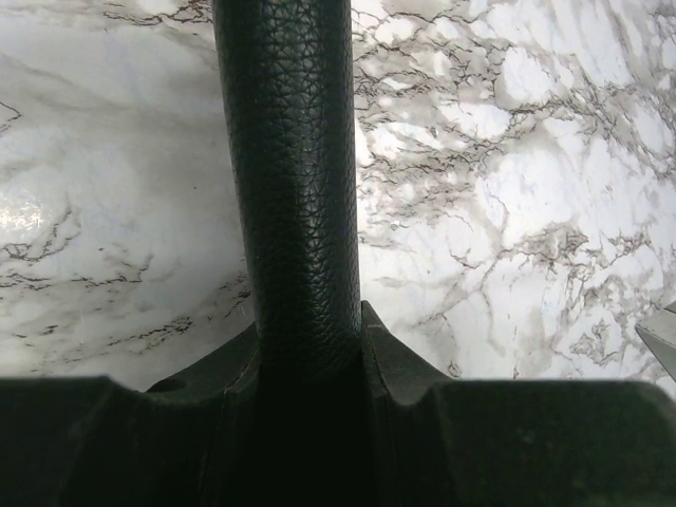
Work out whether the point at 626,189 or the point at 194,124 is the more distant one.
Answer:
the point at 626,189
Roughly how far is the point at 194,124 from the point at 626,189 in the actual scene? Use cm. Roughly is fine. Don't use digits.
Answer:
forty-three centimetres
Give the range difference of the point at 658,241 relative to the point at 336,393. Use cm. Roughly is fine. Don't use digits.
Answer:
thirty-seven centimetres
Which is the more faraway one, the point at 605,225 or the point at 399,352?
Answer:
the point at 605,225
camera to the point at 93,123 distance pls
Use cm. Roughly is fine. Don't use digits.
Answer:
fifteen centimetres
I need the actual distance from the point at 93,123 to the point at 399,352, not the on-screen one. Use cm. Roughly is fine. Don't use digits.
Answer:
fourteen centimetres
